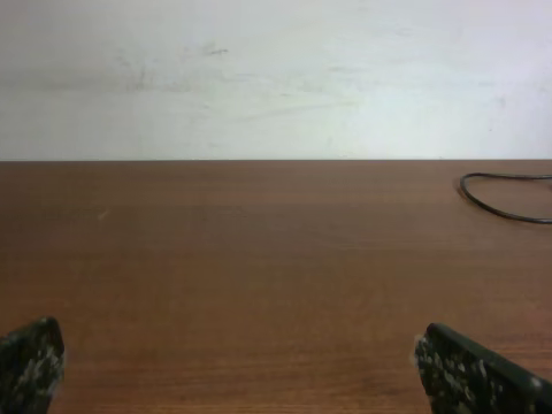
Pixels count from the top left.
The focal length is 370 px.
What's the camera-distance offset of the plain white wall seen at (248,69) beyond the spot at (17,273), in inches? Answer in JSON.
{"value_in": 7.8}
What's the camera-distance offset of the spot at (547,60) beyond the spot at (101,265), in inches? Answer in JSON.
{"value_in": 8.2}
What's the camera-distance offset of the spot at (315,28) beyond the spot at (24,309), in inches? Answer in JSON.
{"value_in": 8.6}
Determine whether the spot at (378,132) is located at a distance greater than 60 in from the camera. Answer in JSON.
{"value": false}
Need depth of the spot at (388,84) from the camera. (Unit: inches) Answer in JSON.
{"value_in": 23.1}
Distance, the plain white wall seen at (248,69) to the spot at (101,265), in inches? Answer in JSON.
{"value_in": 13.9}
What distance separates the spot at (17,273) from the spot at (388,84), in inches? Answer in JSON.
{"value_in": 21.8}
